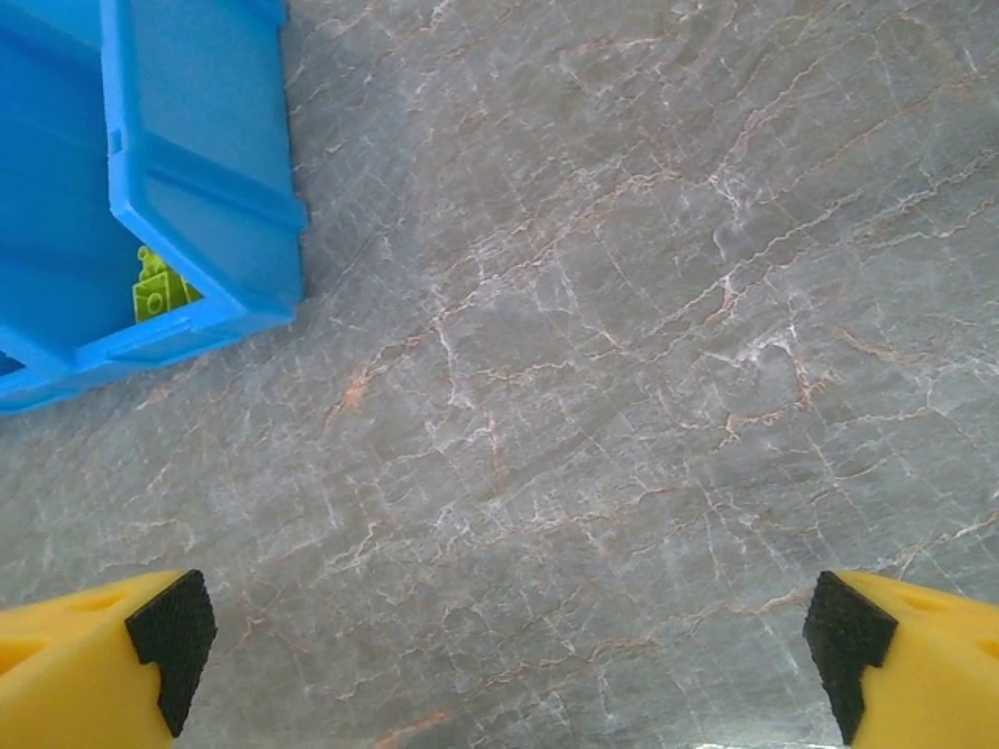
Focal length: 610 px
[request] State the lateral offset of the blue bin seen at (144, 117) with respect to the gripper tips.
a. left 16 centimeters
b. right 16 centimeters
[reply] a
[request] How far ahead, along the approach direction, is the blue bin from the gripper fingers?
a. 40 centimeters
b. 22 centimeters
c. 72 centimeters
d. 12 centimeters
[reply] b
